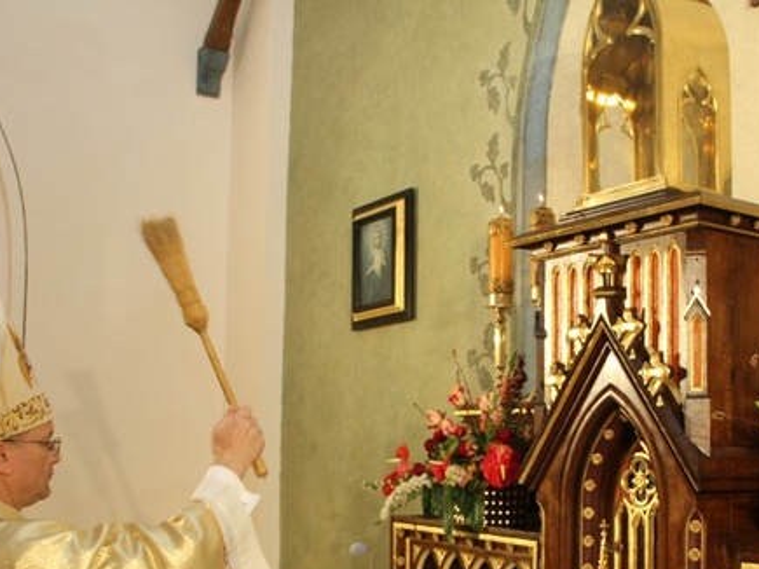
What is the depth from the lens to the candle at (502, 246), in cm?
431.6
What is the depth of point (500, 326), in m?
4.371
